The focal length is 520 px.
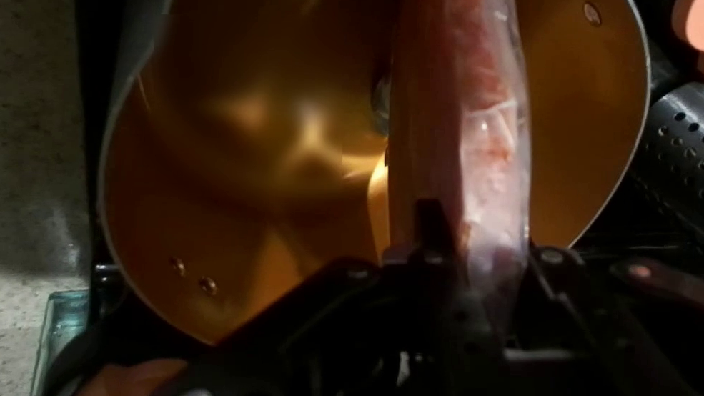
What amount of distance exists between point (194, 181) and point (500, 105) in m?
0.220

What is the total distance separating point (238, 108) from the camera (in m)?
0.317

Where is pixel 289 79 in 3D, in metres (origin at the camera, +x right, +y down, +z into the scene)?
(-0.038, -0.072, 0.315)

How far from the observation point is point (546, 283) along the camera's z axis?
115 millimetres

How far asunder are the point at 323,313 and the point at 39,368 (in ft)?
1.249

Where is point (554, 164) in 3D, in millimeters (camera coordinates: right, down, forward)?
(112, -18, 285)

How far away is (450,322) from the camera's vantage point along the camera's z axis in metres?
0.096

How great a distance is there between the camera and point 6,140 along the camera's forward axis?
343mm

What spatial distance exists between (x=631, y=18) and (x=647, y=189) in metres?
0.299

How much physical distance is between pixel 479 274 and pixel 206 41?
0.692ft

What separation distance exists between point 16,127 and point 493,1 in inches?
12.67

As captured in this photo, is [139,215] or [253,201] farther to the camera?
[253,201]

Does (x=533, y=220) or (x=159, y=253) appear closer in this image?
(x=159, y=253)

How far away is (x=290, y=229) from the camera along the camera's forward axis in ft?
1.140

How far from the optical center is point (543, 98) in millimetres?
293

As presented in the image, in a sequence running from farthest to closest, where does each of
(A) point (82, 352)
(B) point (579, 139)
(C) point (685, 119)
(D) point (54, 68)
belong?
1. (C) point (685, 119)
2. (D) point (54, 68)
3. (B) point (579, 139)
4. (A) point (82, 352)

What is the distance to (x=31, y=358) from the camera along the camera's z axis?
431 millimetres

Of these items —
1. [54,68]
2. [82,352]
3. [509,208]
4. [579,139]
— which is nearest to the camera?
[509,208]

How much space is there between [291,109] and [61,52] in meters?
0.141

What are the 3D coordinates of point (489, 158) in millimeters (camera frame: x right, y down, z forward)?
(35, -10, 132)

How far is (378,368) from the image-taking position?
0.415 ft

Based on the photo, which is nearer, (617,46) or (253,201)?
(617,46)

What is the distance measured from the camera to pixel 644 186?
44.5 centimetres
